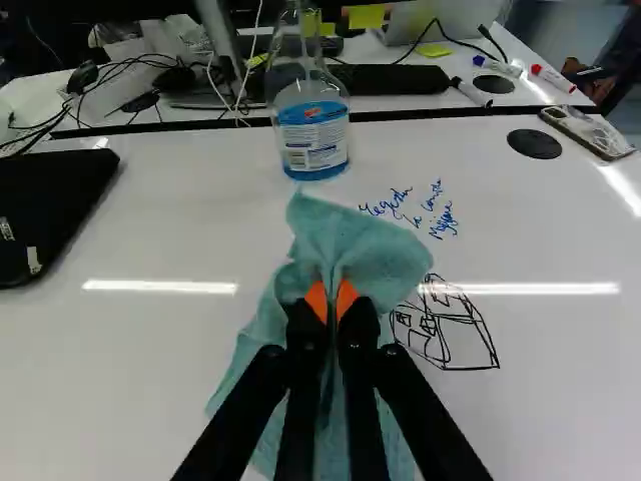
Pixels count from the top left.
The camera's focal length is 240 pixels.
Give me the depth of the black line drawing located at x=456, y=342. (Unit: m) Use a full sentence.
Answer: In this image, the depth of the black line drawing located at x=456, y=342 is roughly 0.250 m.
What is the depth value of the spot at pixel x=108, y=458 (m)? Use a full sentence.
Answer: In this image, the depth of the spot at pixel x=108, y=458 is roughly 0.204 m.
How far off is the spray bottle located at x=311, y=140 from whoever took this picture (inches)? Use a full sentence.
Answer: The distance from the camera to the spray bottle located at x=311, y=140 is 13.3 in.
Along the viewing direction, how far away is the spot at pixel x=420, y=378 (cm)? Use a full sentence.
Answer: In camera coordinates, the spot at pixel x=420, y=378 has a depth of 10.9 cm.
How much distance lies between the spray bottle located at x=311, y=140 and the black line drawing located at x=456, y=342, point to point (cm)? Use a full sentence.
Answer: The black line drawing located at x=456, y=342 lies at a distance from the spray bottle located at x=311, y=140 of about 30.8 cm.
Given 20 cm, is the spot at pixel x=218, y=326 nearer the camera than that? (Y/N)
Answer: N
